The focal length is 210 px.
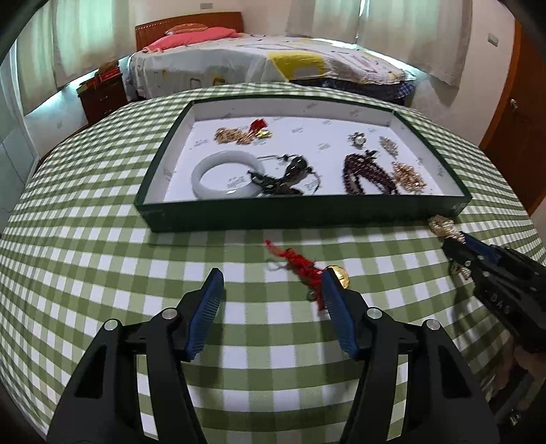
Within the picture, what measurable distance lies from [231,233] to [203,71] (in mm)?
745

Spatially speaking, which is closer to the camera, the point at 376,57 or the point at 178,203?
the point at 178,203

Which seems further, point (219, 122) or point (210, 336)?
point (219, 122)

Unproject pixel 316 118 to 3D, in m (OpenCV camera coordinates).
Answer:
(0.065, -0.155, 0.290)

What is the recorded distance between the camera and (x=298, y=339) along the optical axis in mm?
113

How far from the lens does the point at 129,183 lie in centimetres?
19.2

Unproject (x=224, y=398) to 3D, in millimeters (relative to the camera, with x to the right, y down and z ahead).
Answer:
(-28, 102, 87)

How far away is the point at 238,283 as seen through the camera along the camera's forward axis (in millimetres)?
135

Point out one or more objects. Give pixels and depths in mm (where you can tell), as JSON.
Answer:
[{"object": "smooth white bangle", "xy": [227, 174]}, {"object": "shallow dark-green tray", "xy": [307, 217], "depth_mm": 156}, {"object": "red knotted cord charm", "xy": [302, 265]}]

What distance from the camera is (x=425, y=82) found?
102.6cm

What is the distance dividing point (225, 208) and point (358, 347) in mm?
112

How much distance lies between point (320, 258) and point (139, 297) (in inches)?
5.36

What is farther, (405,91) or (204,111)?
(405,91)

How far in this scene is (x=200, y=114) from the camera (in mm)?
271

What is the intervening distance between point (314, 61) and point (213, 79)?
342 millimetres

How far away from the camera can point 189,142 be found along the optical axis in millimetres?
236

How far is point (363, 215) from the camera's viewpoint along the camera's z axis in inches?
6.30

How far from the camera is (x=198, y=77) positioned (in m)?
0.64
